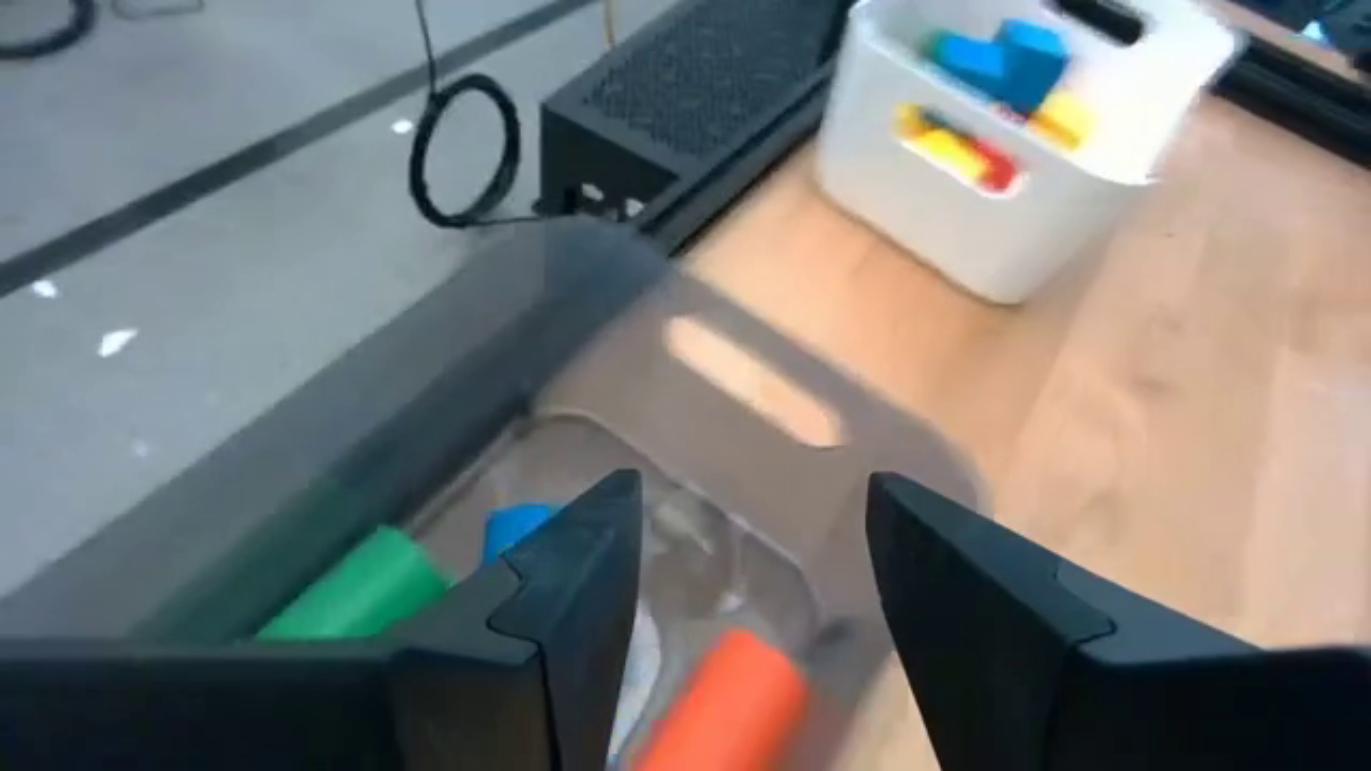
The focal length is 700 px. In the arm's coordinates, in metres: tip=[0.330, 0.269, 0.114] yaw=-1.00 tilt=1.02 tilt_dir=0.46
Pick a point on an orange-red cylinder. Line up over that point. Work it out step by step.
Orange-red cylinder: pixel (731, 686)
Where the gripper would land: (653, 705)
Error right in the image ≈ 0.016 m
Error up in the image ≈ -0.003 m
Image right, in the arm's axes = (cos(yaw), sin(yaw)) = (cos(-1.00), sin(-1.00)) = (0.540, -0.841)
Image up, in the arm's axes = (-sin(yaw), cos(yaw)) = (0.841, 0.540)
Move = error right · image right + error up · image up = 0.016 · (0.540, -0.841) + (-0.003) · (0.841, 0.540) = (0.006, -0.015) m
New position = tip + move = (0.330, 0.269) + (0.006, -0.015) = (0.336, 0.254) m
Distance to move = √(0.006² + (-0.015)²) = 0.016 m
Lined up to begin with (within 0.02 m)? 0.016 < 0.02, so yes
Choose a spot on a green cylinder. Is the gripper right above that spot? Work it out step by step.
Green cylinder: pixel (352, 594)
Where the gripper would land: (653, 705)
Error right in the image ≈ -0.080 m
Error up in the image ≈ 0.014 m
Image right, in the arm's axes = (cos(yaw), sin(yaw)) = (cos(-1.00), sin(-1.00)) = (0.540, -0.841)
Image up, in the arm's axes = (-sin(yaw), cos(yaw)) = (0.841, 0.540)
Move = error right · image right + error up · image up = -0.080 · (0.540, -0.841) + 0.014 · (0.841, 0.540) = (-0.031, 0.075) m
New position = tip + move = (0.330, 0.269) + (-0.031, 0.075) = (0.299, 0.344) m
Distance to move = √((-0.031)² + 0.075²) = 0.081 m
Lined up (within 0.02 m)? 0.081 ≥ 0.02, so no
